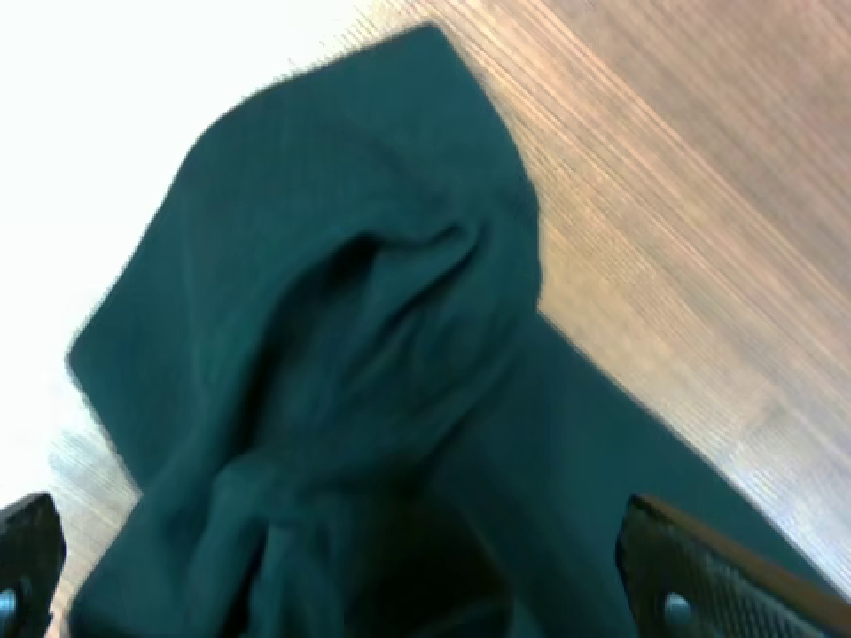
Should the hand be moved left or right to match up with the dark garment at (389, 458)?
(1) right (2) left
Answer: 1
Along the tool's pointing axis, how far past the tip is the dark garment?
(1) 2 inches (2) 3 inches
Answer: 2
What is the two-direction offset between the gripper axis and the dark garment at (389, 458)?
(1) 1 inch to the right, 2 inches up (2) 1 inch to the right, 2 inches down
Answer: 2
